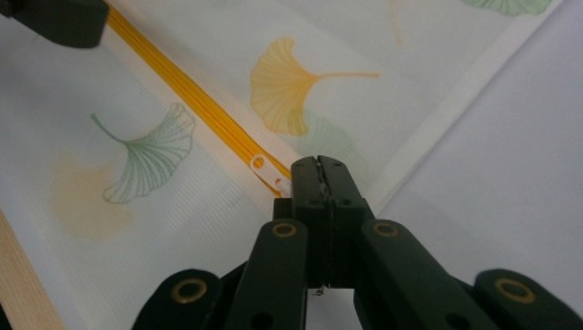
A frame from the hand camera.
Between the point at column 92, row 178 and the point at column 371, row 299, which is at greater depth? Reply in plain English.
The point at column 92, row 178 is deeper.
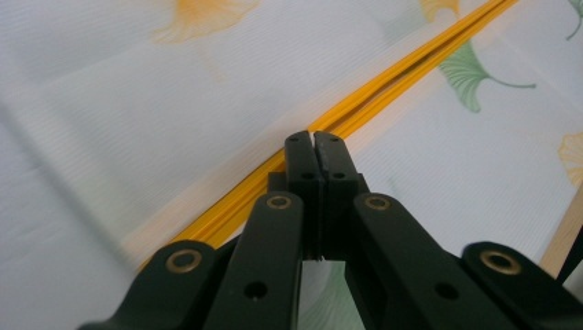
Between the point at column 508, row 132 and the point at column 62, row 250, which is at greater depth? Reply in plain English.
The point at column 508, row 132 is deeper.
